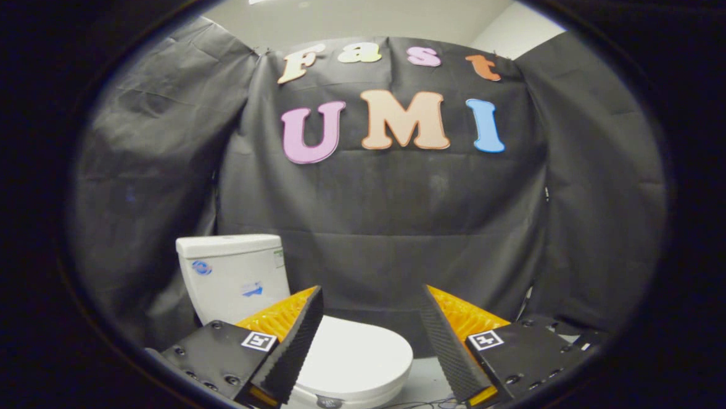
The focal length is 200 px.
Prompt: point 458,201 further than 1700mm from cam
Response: no

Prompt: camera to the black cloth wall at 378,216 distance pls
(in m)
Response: Looks like 0.753m.

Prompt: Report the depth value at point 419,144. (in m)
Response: It's about 0.720m away.

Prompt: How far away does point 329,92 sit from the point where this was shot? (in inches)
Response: 30.4in or so.

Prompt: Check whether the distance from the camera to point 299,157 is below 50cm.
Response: no

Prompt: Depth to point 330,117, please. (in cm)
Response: About 77.0cm from the camera.

